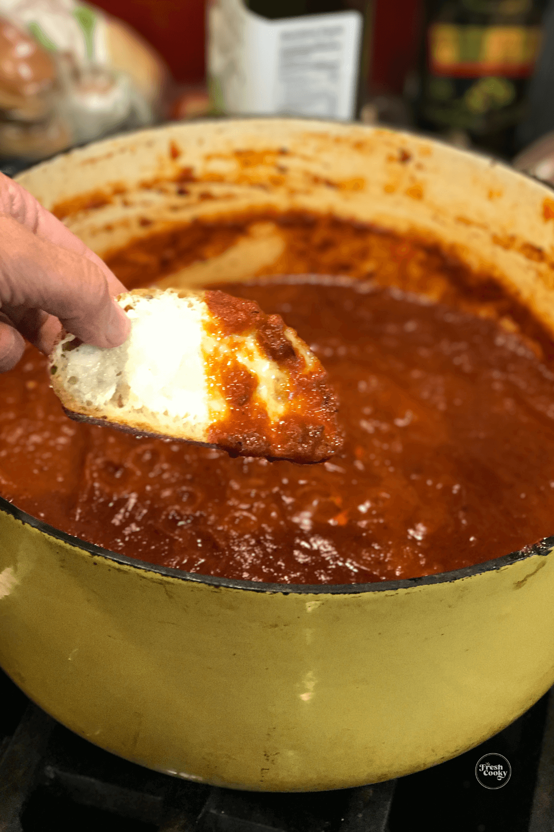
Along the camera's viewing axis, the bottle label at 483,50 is 773 millimetres out.
